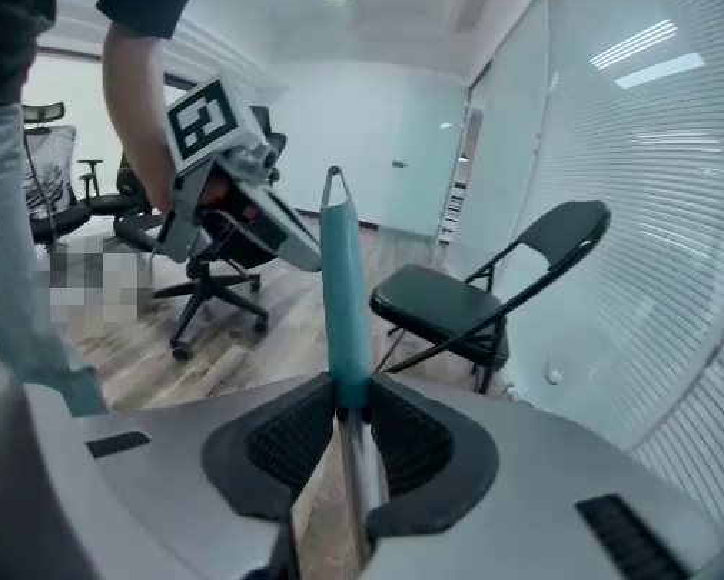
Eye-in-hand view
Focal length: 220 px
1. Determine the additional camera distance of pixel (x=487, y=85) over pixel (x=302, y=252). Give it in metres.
The depth of pixel (x=487, y=85) exceeds that of pixel (x=302, y=252) by 1.61m.
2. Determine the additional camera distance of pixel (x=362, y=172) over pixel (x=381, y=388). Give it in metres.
The depth of pixel (x=362, y=172) exceeds that of pixel (x=381, y=388) by 2.84m.
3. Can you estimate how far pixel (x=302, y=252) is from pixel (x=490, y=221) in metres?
The vector from pixel (x=490, y=221) to pixel (x=302, y=252) has a length of 1.71m.
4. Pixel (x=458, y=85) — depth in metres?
The camera is separated from pixel (x=458, y=85) by 2.17m.
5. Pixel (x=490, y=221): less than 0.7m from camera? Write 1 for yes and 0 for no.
0
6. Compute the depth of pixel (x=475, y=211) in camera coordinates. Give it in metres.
The image puts pixel (x=475, y=211) at a depth of 1.78m.
